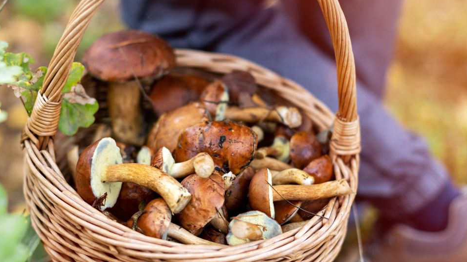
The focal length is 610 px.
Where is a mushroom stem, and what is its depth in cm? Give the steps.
Pixel: (151, 182)
Opposite edges: (107, 165), (188, 198)
Apparent size = sqrt((188 - 107)^2 + (198 - 165)^2) = 87 px
Actual size: about 7.8 cm
Distance from the camera = focal length * actual size / apparent size = 610 * 7.8 / 87 = 54.7 cm
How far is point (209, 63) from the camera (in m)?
0.733
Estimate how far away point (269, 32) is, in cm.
82.0
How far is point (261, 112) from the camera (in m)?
0.666
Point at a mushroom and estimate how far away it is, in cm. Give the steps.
Pixel: (124, 75)
Opposite edges: (124, 142), (130, 30)
Apparent size = sqrt((130 - 124)^2 + (142 - 30)^2) = 112 px
Actual size: about 11.9 cm
Distance from the camera = focal length * actual size / apparent size = 610 * 11.9 / 112 = 64.8 cm
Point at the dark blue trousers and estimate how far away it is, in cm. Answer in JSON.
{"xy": [298, 57], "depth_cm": 81.6}
